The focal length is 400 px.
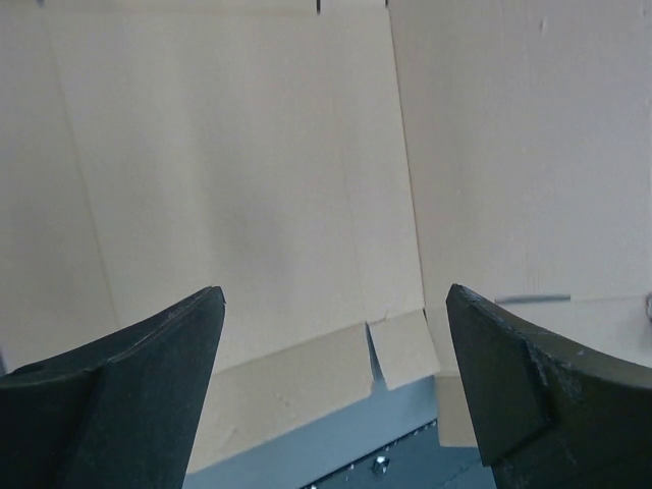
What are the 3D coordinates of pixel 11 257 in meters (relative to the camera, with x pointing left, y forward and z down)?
(0.187, 0.230, 0.007)

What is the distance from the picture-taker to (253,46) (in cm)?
29.1

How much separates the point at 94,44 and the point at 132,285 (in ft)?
0.50

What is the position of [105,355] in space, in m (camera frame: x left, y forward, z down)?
(0.048, 0.085, 0.024)

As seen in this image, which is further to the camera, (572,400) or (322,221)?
(322,221)

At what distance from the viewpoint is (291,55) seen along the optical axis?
0.998 ft

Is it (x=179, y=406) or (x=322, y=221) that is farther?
(x=322, y=221)

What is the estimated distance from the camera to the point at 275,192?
302 mm

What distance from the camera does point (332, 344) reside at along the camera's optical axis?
1.079 ft

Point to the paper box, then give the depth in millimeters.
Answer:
(233,182), 288 millimeters

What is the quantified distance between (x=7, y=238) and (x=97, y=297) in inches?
2.31

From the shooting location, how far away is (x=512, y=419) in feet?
0.31

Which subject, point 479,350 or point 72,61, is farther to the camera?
point 72,61

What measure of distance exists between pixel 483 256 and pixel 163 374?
0.980 feet

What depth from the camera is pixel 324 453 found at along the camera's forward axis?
0.33 m

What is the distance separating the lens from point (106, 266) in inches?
9.93

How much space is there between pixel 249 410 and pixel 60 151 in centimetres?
21.6

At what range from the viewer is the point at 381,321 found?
35.0cm
